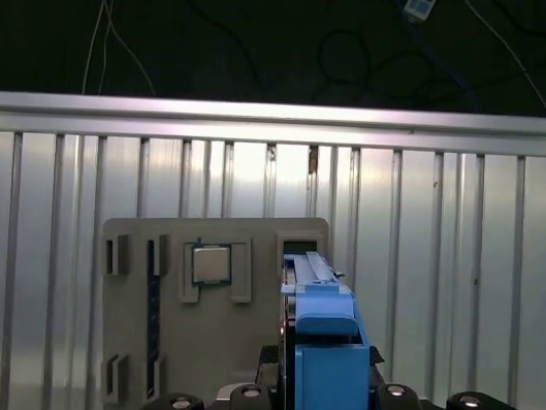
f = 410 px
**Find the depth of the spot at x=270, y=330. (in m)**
about 0.374 metres

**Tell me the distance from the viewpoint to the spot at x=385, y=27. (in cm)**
about 122.4 centimetres

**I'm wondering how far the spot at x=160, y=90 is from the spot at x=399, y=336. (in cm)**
about 108.3 centimetres

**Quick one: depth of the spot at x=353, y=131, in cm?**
about 38.8 centimetres

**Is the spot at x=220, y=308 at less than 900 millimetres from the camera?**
yes

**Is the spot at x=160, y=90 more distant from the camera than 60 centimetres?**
yes

